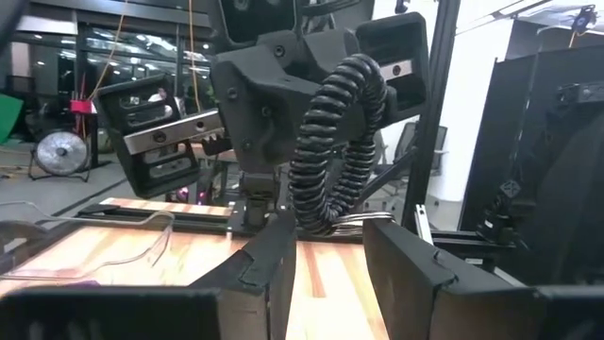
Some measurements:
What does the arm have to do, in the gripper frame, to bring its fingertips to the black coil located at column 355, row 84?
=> 7 mm right, then 48 mm up, then 12 mm forward
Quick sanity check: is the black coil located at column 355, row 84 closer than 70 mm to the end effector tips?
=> yes
